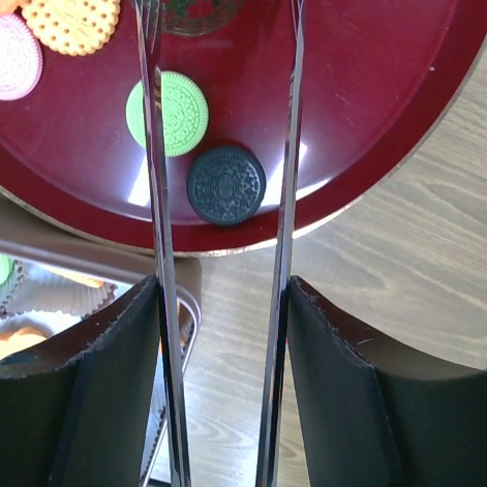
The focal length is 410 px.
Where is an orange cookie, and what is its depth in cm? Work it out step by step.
Location: (70, 26)
Endpoints: (29, 27), (114, 27)
Apparent size = 114 − 29 = 85 px
Real size ≈ 4.1 cm
Depth = focal length × real size ÷ apparent size = 410 × 4.1 ÷ 85 = 19.8 cm
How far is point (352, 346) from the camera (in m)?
0.083
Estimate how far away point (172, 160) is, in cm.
23.0
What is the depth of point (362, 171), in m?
0.227
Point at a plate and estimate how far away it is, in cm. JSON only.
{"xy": [388, 64], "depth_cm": 21.5}
